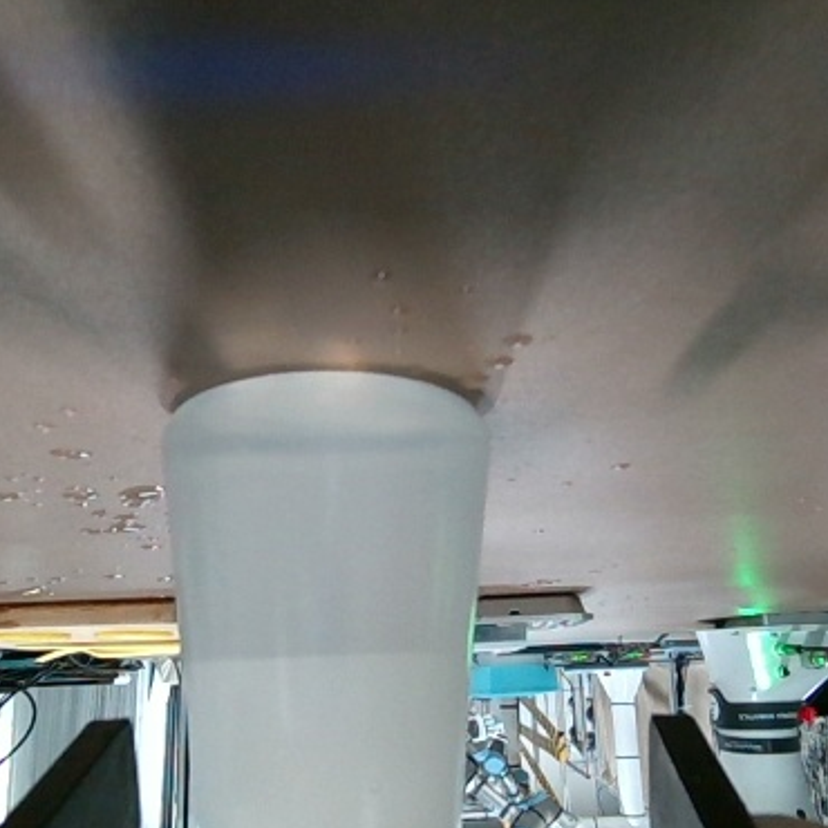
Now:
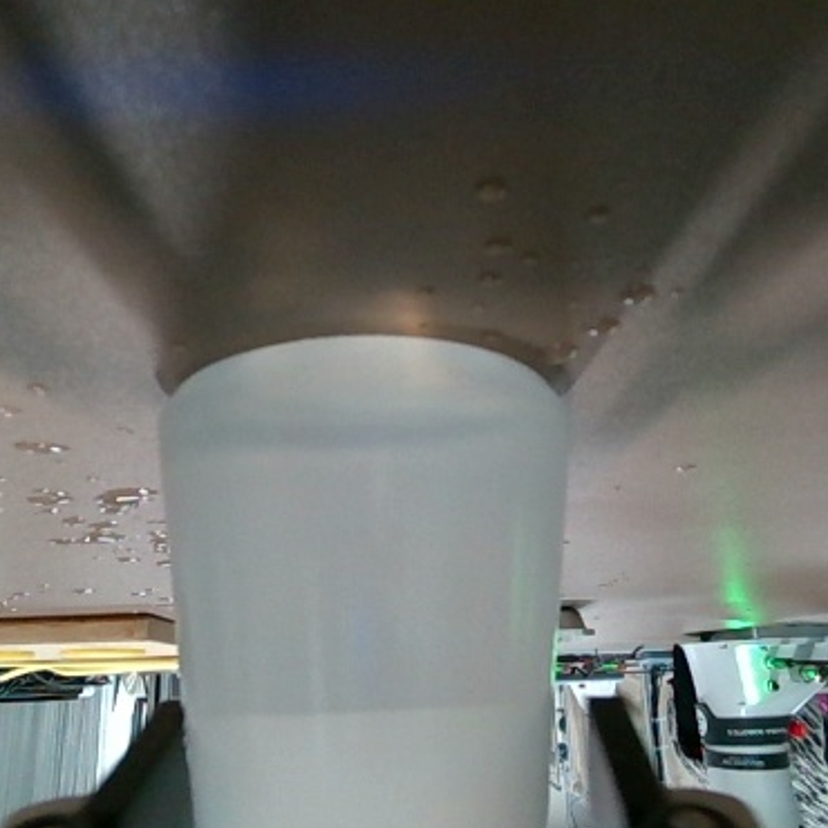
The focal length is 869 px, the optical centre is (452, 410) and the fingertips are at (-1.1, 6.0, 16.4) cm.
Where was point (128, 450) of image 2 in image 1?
[143, 455]
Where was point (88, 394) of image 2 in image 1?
[107, 412]
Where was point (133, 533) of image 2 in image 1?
[153, 524]
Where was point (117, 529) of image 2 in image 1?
[139, 520]
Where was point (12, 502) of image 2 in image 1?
[49, 497]
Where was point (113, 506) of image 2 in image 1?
[135, 501]
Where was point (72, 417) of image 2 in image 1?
[96, 429]
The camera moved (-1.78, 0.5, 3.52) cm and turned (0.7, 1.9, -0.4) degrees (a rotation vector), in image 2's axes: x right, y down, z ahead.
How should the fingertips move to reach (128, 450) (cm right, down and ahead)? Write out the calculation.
Same point in image 1: (143, 455)
Lens distortion: small, but the point shifts too little to triangulate reliably
Estimated depth ≈ 18.2 cm
Right of the camera = (x - centre x) * depth / focal length = (128 - 452) * 18.2 / 869 = -6.8 cm
Down from the camera = (y - centre y) * depth / focal length = (450 - 410) * 18.2 / 869 = 0.8 cm
From the fingertips = (right, down, depth) - fingertips = (-6.8, 0.8, 18.2) - (-1.1, 6.0, 16.4) = (-5.7, -5.2, 1.8) cm
Would closing now pinch that exact spot? no
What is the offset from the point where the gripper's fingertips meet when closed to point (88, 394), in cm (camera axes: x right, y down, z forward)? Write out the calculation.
Same point in image 1: (107, 412)
Lens distortion: small
With the camera's turn undone = (107, 412) rotated by (-0.7, -1.9, 0.4) degrees = (73, 420)
Disparity in y = 420 - 394 = 26 px
Pixels from centre = 420 - 410 = 10 px
Depth = (focal length * move down - pixels from centre * move ahead) / disparity = (869 * 0.5 - 10 * 3.52) / 26 = (434.5 - 35.2) / 26 = 399.3 / 26 = 15.4 cm
Right of the camera = (x - centre x) * depth / focal length = (88 - 452) * 15.4 / 869 = -6.5 cm
Down from the camera = (y - centre y) * depth / focal length = (394 - 410) * 15.4 / 869 = -0.3 cm
From the fingertips = (right, down, depth) - fingertips = (-6.5, -0.3, 15.4) - (-1.1, 6.0, 16.4) = (-5.4, -6.3, -1.0) cm
Would closing now pinch that exact spot? no
